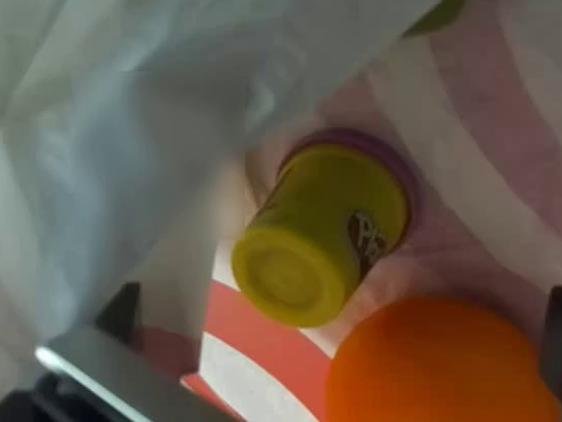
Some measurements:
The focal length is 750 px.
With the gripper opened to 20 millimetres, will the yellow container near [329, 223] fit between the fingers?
No.
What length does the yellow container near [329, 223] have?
67 millimetres.
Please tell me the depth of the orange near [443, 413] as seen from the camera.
231 millimetres.
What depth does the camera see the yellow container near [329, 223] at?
224 millimetres.
